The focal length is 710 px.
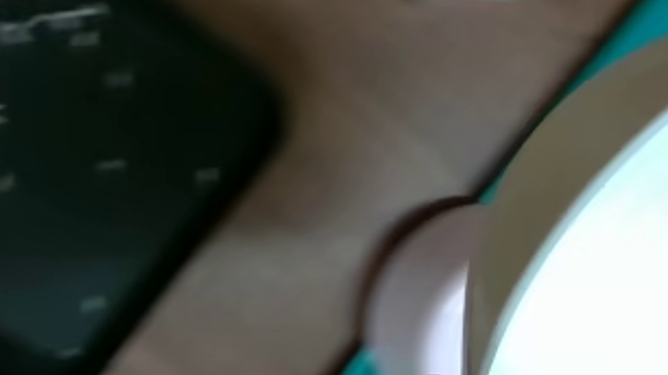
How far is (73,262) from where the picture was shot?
13.58 inches

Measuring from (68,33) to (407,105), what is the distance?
0.519 feet

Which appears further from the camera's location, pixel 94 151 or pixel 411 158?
pixel 411 158

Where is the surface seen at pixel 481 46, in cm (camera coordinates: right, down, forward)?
(7.9, -7.5, 37.0)

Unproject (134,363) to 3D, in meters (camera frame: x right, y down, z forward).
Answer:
(-0.091, 0.082, 0.357)

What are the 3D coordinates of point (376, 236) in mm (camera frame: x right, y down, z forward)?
(23, 25, 371)

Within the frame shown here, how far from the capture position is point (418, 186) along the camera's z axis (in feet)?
1.220

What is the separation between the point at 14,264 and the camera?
34.1 cm

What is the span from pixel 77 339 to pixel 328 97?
6.28 inches

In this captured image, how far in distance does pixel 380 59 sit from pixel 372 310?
130mm

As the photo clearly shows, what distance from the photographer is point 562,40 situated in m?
0.378

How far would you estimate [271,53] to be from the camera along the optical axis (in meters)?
0.352

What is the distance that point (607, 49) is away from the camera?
1.236 feet

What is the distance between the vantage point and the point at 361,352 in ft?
1.233

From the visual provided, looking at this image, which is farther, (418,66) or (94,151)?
(418,66)

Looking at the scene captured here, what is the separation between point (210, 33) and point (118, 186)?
0.081 m

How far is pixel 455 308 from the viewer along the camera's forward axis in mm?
312

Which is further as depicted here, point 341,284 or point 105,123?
point 341,284

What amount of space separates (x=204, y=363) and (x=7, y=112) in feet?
0.472

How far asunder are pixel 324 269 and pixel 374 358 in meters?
0.051

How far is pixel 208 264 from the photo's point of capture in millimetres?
358
